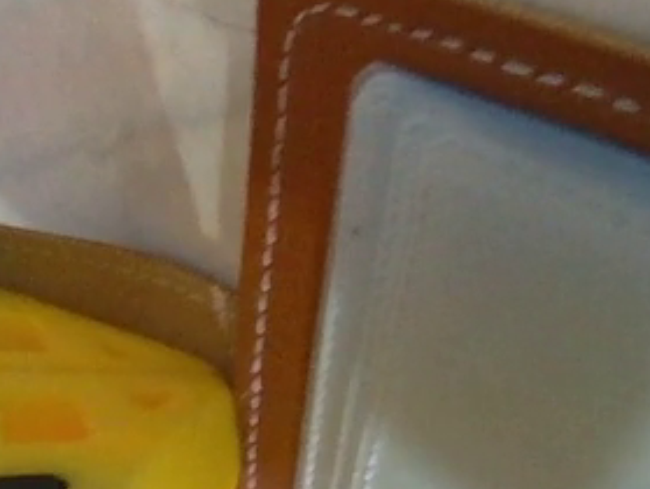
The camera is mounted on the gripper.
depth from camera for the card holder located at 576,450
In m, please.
0.075 meters.
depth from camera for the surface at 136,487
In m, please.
0.085 meters.
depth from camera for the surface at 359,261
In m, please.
0.085 meters.
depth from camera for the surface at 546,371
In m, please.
0.075 meters.
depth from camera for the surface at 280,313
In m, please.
0.098 meters.
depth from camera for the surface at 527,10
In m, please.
0.074 meters.
